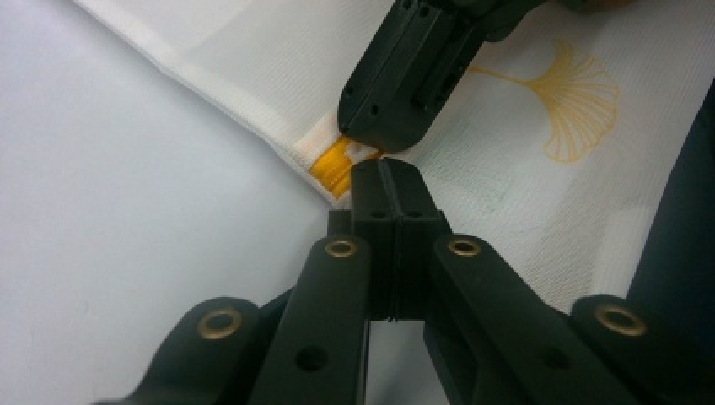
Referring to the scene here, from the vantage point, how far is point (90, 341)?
0.094 meters

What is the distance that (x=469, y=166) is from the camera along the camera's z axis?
0.399 ft

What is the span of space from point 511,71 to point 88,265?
15.8cm

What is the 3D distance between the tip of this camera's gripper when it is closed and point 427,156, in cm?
2.7

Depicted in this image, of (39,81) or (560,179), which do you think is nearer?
(560,179)

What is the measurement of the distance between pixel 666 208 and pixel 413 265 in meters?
0.098

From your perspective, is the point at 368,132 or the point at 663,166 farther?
the point at 663,166

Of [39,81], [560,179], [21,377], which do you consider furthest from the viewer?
[39,81]

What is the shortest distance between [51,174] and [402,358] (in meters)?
0.125

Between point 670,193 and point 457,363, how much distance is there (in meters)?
0.106

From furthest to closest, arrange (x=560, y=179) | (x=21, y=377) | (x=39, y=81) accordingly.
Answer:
(x=39, y=81) → (x=560, y=179) → (x=21, y=377)

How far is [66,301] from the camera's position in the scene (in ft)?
0.326

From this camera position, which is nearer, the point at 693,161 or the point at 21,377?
the point at 21,377

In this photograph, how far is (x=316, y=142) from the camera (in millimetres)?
115

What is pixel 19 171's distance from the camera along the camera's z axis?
120 millimetres

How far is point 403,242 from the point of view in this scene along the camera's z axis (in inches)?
2.76

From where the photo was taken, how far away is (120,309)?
0.323 ft

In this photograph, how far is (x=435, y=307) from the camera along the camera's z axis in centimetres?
7.0

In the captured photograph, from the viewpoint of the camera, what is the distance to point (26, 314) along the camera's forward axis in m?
0.098

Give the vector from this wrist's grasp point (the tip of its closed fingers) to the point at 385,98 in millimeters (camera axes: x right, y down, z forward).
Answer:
(3, -24, -7)

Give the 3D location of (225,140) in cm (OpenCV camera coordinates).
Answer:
(-4.6, -2.1, 12.6)

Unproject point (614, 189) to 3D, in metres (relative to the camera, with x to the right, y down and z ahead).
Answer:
(0.084, -0.004, 0.118)

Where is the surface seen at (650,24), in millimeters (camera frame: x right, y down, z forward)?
(126, -77, 157)

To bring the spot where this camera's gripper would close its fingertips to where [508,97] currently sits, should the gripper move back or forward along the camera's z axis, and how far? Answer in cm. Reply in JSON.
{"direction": "forward", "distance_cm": 2.8}

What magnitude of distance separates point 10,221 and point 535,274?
0.158 meters

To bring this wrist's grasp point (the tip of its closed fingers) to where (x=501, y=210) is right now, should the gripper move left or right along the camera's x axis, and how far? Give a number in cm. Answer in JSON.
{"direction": "right", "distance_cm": 4.0}

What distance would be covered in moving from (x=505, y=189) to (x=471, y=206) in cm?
1.3
